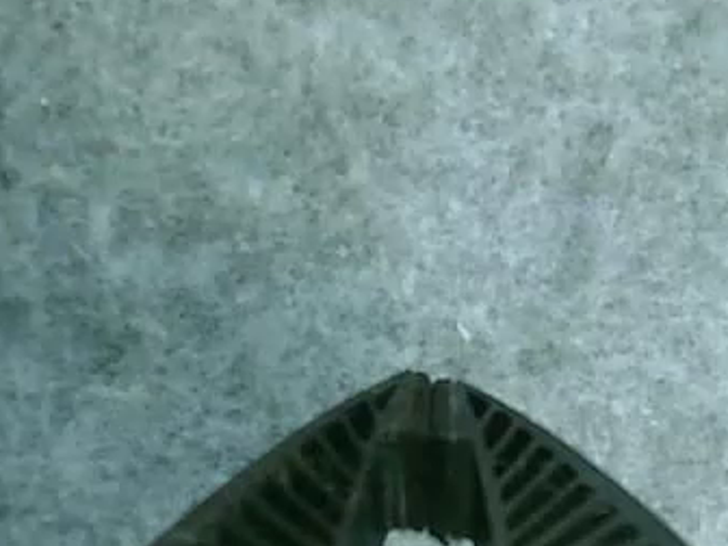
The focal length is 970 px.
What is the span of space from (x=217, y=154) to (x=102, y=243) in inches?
0.76

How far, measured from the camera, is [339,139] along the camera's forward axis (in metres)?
0.138

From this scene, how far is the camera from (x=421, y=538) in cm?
13.6

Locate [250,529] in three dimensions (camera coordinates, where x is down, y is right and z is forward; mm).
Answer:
(24, -11, 97)

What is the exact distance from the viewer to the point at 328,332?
13.7 cm

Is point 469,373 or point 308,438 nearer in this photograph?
point 308,438

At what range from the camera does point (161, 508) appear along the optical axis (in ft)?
0.449

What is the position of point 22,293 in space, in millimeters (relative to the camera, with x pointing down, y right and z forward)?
(3, -45, 138)

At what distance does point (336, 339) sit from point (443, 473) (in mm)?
31

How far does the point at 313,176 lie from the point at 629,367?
5.2 centimetres

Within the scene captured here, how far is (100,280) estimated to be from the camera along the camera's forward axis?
0.452ft

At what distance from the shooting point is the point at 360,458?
10.8cm

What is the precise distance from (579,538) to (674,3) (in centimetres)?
8.3

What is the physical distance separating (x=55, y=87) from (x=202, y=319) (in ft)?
0.122

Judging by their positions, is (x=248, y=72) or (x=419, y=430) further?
(x=248, y=72)

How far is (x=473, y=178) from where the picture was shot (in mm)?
138

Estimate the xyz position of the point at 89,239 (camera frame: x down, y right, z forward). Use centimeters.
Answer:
(-0.5, -3.6, 13.8)

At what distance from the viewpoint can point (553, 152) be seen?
0.451ft

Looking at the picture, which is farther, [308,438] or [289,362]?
[289,362]

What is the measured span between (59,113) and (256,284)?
0.115 ft

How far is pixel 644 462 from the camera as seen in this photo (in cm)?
13.6
